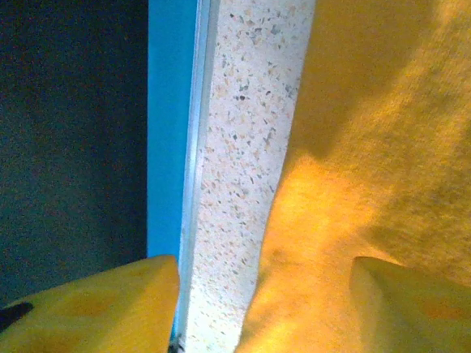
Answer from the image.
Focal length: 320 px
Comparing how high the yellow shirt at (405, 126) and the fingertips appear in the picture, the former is higher.
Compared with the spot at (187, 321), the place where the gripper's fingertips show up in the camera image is higher.
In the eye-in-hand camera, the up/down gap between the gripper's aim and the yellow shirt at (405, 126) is 4 cm up.
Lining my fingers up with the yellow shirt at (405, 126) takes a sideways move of 4 cm to the right.
